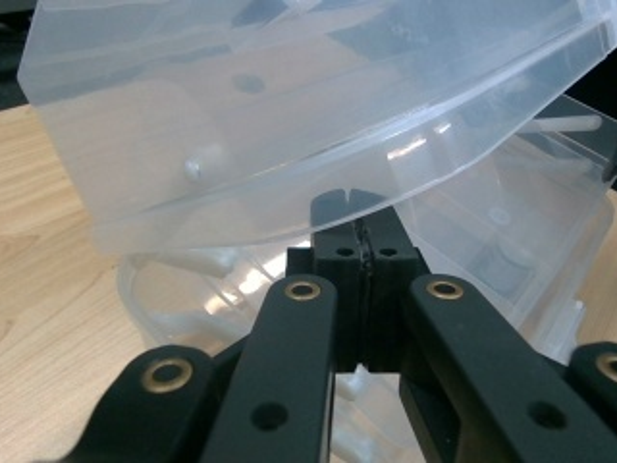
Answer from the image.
The point at [560, 386] is at a depth of 5.3 cm.
From the lens, the point at [322, 184] is about 10.0 cm away.
The estimated depth of the point at [452, 388] from the camera is 6.0 cm.
The direct distance between the point at [380, 417] and the point at [70, 284] works out to 24.2 cm.
From the viewpoint of this photo, the point at [70, 284] is 31.0 cm away.
Behind the point at [486, 328], at a greater camera distance, sits the point at [380, 417], by 21.4 cm.
The real-world distance between the point at [560, 386] and the point at [322, 184] is approximately 6.4 cm.
The picture puts the point at [47, 406] at a depth of 25.3 cm.
